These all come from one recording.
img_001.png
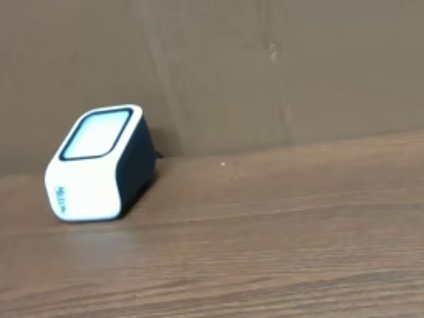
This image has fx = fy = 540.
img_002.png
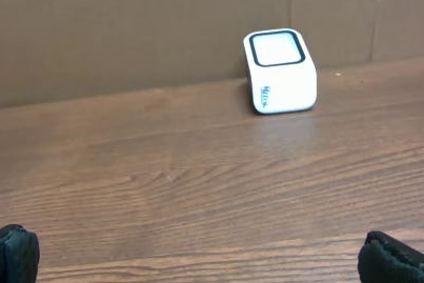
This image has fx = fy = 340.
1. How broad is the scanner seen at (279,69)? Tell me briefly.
Just about 9.2 centimeters.
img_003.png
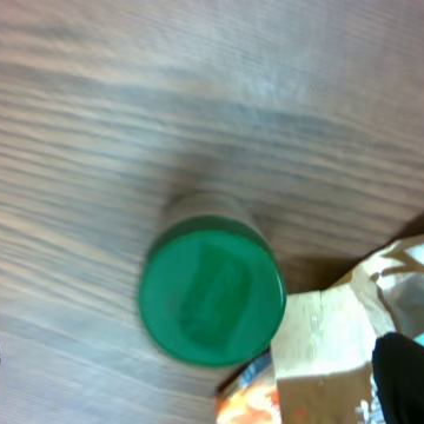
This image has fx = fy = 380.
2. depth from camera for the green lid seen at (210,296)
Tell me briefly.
Somewhere near 16.4 centimeters.
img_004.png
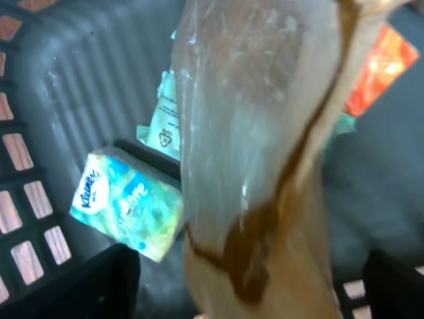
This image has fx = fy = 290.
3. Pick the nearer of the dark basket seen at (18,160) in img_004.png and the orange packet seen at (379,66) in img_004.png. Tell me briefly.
That's the orange packet.
